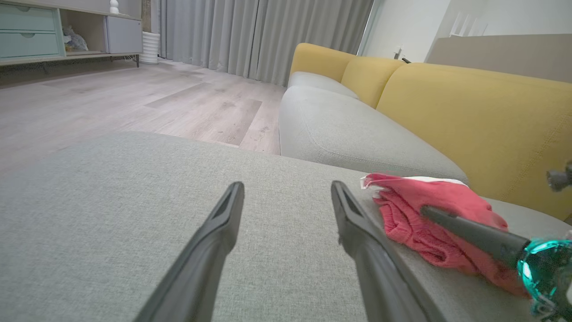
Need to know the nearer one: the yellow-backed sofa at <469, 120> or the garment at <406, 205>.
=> The garment.
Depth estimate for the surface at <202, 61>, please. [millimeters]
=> 3337 mm.
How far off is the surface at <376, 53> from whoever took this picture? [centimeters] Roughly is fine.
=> 255 cm.
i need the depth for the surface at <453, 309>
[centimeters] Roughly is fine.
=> 19 cm.
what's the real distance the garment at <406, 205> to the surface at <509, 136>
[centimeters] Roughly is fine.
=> 66 cm.
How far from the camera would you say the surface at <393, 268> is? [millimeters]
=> 64 mm.
